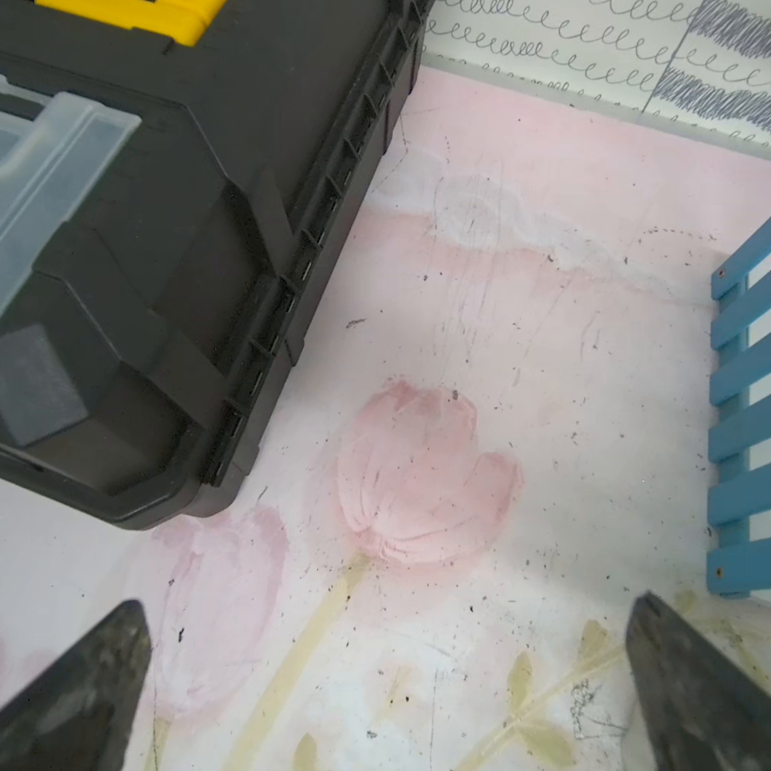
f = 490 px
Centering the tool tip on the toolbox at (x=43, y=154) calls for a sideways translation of 11.0 centimeters to the left.
